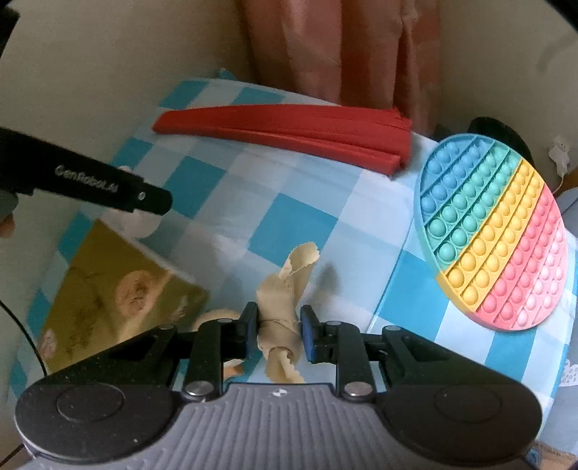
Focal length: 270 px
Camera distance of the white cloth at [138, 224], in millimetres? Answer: ~172 mm
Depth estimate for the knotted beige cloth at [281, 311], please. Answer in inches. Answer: ~5.8 in
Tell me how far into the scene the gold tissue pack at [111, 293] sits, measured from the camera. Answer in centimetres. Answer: ~14.2 cm
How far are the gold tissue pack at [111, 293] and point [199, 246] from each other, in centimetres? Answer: ~8.5 cm
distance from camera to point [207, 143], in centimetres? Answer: ~24.9 cm
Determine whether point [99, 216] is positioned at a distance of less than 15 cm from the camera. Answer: nope
